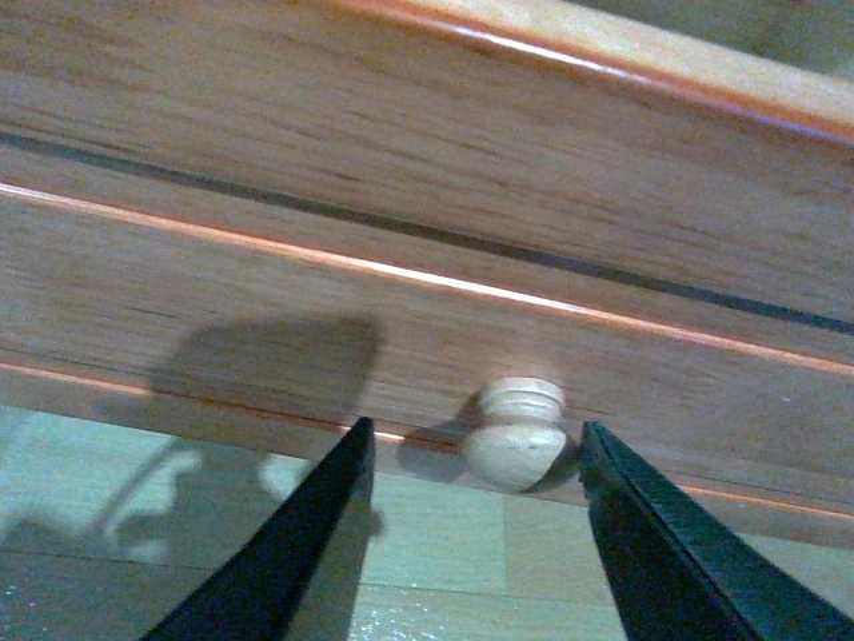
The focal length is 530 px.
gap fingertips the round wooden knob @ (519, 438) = 1.3 cm
